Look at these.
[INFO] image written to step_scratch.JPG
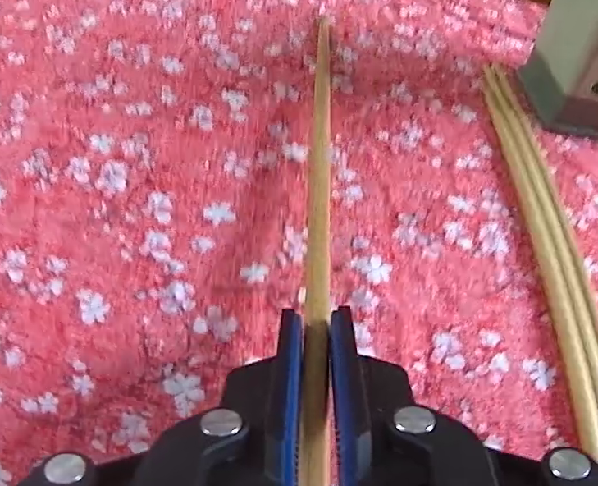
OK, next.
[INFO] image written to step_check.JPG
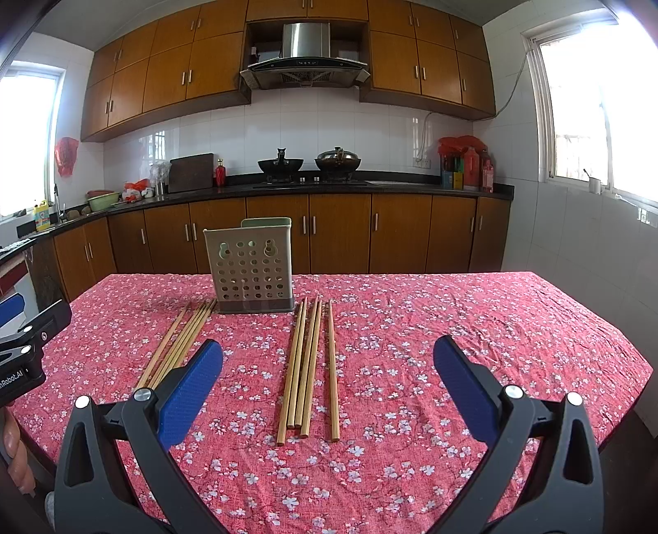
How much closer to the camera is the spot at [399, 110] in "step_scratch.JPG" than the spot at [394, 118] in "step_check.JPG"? 162 centimetres
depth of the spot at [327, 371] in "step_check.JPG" approximately 28 centimetres
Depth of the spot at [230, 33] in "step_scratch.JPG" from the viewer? approximately 25 centimetres
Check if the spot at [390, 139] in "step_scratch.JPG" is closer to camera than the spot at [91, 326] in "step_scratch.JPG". no
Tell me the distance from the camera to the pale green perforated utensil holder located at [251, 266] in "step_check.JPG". approximately 38 centimetres
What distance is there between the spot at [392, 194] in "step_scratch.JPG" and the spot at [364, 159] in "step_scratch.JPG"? approximately 2 centimetres
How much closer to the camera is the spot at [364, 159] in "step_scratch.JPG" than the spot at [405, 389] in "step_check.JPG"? 5 centimetres
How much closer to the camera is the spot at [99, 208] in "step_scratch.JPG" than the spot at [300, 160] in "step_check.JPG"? 142 centimetres
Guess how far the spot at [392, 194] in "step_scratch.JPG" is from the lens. approximately 19 centimetres
